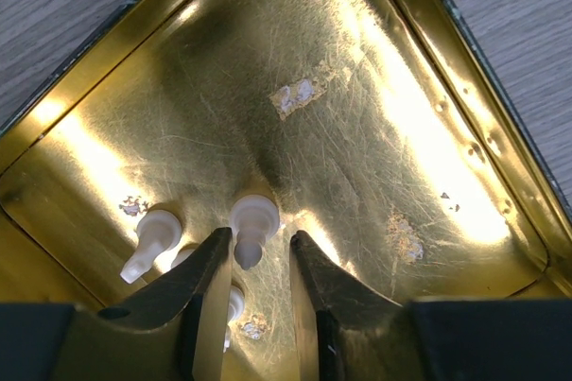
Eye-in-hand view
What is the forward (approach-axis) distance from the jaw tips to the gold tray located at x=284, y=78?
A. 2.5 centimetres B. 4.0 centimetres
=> B.
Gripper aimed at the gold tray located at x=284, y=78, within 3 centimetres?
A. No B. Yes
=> A.
